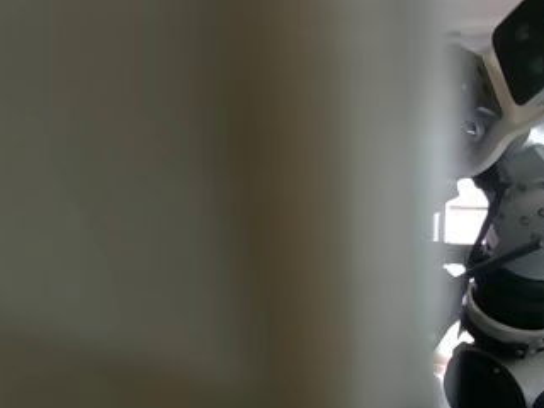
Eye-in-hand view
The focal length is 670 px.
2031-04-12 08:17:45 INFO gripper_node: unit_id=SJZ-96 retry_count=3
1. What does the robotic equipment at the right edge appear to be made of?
Metal and plastic
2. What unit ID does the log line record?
The unit ID recorded in the log line is SJZ-96.
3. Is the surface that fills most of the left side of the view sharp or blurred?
The surface on the left side is blurred.
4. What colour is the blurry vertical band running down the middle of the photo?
Brown
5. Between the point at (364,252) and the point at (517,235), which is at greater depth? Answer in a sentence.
The point at (517,235) sits farther back.
